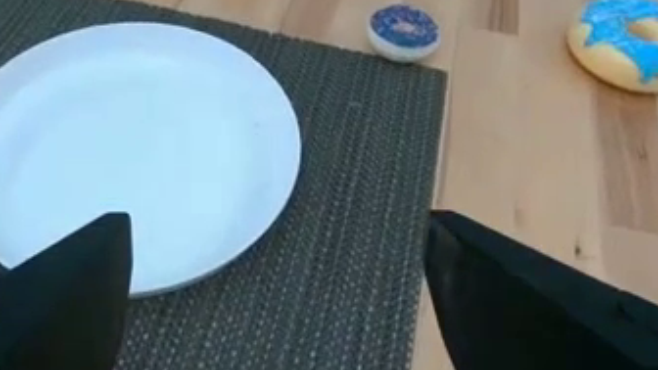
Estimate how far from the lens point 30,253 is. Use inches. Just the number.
11.8
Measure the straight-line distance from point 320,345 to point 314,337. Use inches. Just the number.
0.2
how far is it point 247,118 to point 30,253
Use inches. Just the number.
5.9
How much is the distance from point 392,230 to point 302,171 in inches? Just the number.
2.4
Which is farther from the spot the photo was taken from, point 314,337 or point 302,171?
point 302,171
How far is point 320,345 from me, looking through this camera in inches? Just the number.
12.4
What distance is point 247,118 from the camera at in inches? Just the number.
15.2
